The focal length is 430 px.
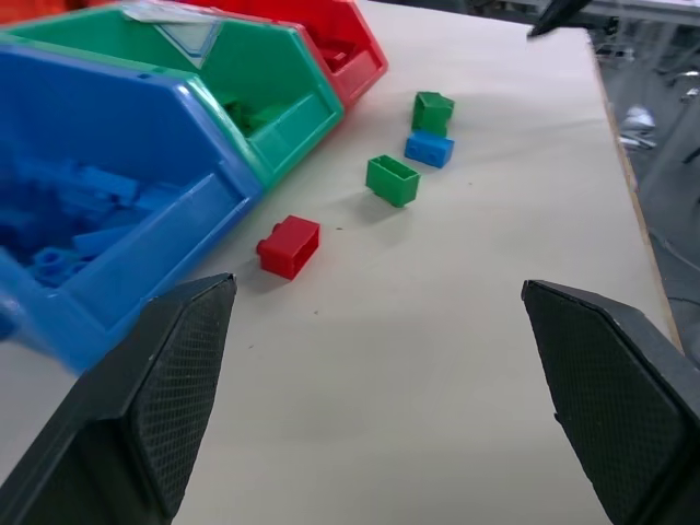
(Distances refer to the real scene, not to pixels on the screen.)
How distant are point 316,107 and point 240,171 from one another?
10.6 cm

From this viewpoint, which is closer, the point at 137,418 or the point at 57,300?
the point at 137,418

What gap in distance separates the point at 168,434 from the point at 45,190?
23.4cm

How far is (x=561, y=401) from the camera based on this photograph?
8.3 centimetres

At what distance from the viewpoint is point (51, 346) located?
0.478 feet

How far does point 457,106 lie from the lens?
1.351 feet

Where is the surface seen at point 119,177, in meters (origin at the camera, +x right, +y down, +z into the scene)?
(-0.121, -0.046, 0.227)

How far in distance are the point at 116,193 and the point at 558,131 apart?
0.358 metres

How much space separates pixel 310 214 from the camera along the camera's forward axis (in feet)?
0.880

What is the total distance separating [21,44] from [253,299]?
0.187m

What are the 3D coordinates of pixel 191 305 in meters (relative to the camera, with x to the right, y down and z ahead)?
(-0.028, 0.007, 0.076)

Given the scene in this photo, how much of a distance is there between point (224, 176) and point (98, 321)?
0.304ft

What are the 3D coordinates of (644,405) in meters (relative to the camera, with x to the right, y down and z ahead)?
(0.043, 0.021, 0.062)

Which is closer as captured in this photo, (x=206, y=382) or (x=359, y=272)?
(x=206, y=382)

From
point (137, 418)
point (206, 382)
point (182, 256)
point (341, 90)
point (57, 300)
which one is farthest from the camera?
point (341, 90)

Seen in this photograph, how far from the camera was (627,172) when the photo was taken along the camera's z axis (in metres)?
0.336

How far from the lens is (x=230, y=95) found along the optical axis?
0.334 metres

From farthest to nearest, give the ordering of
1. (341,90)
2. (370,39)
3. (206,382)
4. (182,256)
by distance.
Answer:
(370,39)
(341,90)
(182,256)
(206,382)

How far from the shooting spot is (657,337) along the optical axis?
0.068 metres

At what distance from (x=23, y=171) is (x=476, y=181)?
11.35 inches

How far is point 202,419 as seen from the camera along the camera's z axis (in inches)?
3.13

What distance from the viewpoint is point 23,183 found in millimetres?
243

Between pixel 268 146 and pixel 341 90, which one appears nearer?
pixel 268 146
